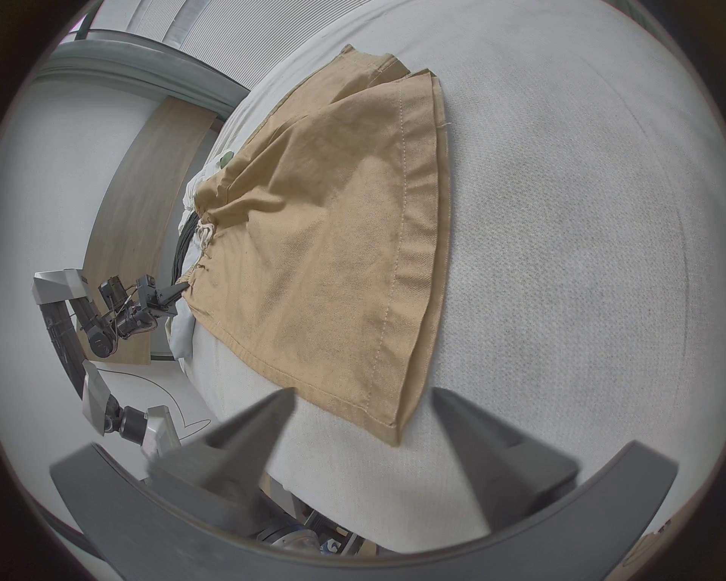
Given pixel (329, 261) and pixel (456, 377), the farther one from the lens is pixel (329, 261).
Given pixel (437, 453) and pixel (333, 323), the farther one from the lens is pixel (333, 323).
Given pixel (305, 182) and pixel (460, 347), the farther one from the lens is pixel (305, 182).
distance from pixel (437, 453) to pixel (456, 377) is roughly 1.7 inches
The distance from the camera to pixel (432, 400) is 3.2 inches.
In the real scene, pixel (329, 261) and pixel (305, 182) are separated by 3.3 inches, point to point.
